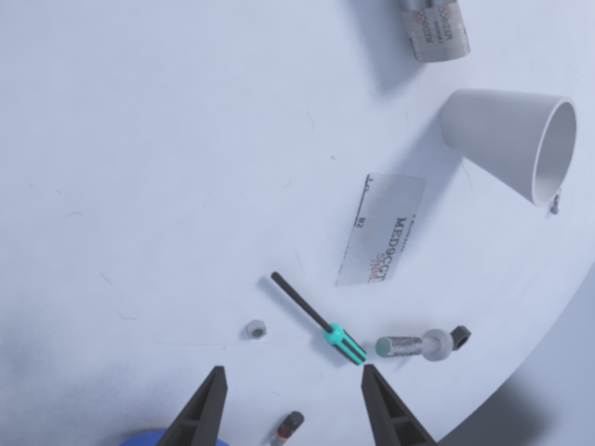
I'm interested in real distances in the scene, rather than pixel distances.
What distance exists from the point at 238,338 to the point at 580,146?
1.705ft

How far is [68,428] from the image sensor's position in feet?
0.609

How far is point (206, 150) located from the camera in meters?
0.137

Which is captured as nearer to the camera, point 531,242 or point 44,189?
point 44,189

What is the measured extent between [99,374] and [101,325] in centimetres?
5.6

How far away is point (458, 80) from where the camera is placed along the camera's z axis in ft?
0.562

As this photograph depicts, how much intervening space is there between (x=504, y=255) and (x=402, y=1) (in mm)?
320

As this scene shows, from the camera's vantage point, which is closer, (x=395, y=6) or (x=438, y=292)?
(x=395, y=6)

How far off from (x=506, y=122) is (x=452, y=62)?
6.3 cm

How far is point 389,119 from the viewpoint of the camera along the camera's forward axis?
0.166 meters

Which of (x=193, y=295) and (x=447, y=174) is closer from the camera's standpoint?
(x=193, y=295)

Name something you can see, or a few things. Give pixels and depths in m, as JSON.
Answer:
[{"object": "battery", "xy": [435, 29], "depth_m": 0.119}, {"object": "cup", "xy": [514, 137], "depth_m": 0.125}, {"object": "nut", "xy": [257, 333], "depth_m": 0.202}, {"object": "card", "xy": [380, 228], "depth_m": 0.202}, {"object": "bolt", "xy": [417, 346], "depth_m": 0.265}, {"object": "screwdriver", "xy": [330, 331], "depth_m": 0.219}]

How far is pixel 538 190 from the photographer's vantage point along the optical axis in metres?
0.148

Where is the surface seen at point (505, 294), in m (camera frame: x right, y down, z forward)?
(0.319, 0.109, 0.380)

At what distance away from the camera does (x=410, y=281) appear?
24.8 centimetres

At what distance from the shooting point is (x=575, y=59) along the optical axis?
0.219 meters

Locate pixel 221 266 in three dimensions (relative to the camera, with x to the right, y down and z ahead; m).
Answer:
(-0.044, 0.025, 0.170)

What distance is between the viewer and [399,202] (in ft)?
0.650
